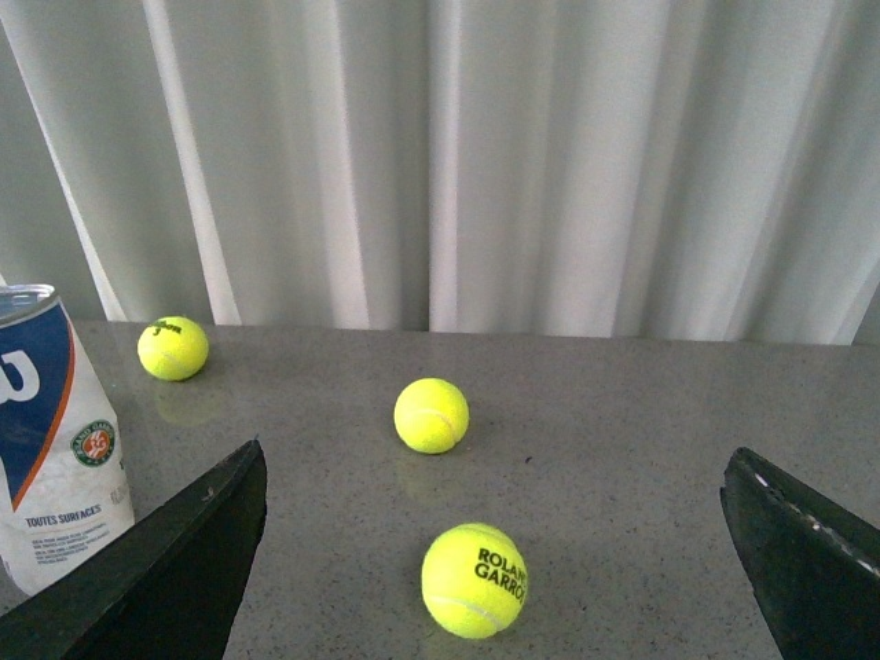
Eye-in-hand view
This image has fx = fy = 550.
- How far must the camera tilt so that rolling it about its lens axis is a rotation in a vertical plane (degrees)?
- Around 29°.
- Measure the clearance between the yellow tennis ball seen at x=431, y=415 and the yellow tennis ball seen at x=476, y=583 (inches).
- Around 5 in.
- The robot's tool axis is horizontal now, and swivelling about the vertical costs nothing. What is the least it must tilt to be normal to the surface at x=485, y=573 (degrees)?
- Around 59°.
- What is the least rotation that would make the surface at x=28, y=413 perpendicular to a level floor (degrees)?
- Around 5°.
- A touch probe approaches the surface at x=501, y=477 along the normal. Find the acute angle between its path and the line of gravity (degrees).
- Around 0°.
